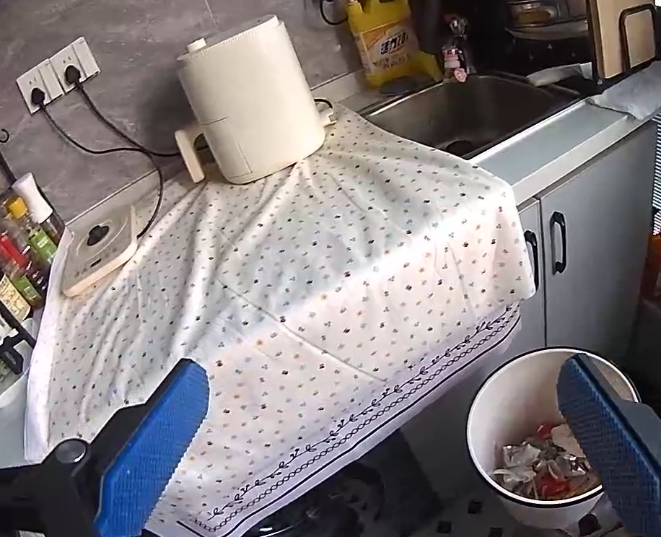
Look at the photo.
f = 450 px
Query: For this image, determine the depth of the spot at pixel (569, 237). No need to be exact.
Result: 652 millimeters
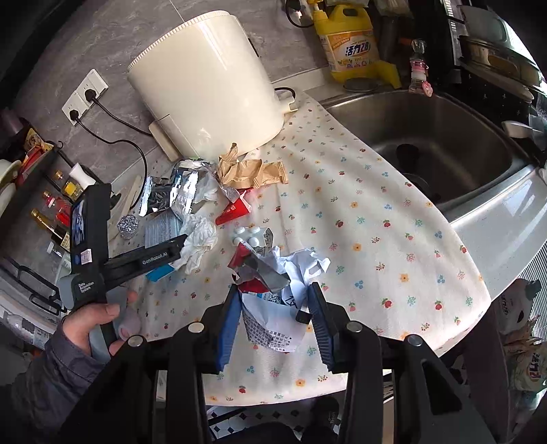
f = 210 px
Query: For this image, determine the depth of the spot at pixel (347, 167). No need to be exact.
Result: 234 millimeters
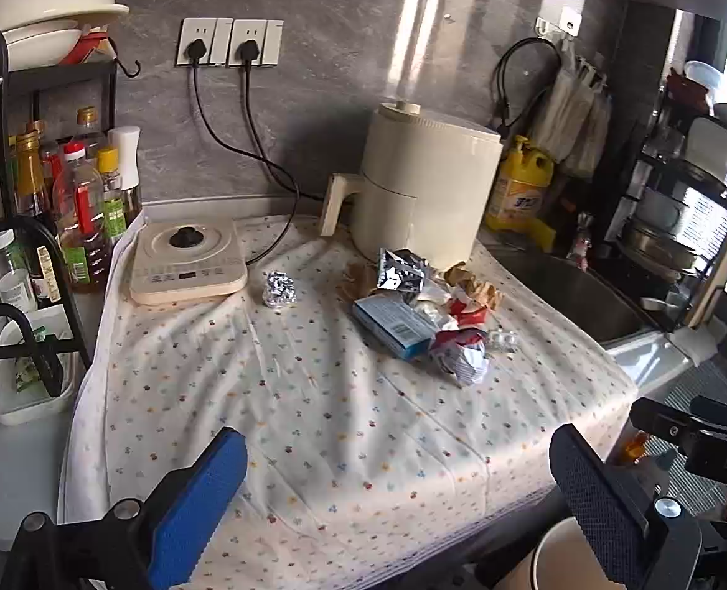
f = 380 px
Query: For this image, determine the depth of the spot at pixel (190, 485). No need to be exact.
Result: 81 millimeters
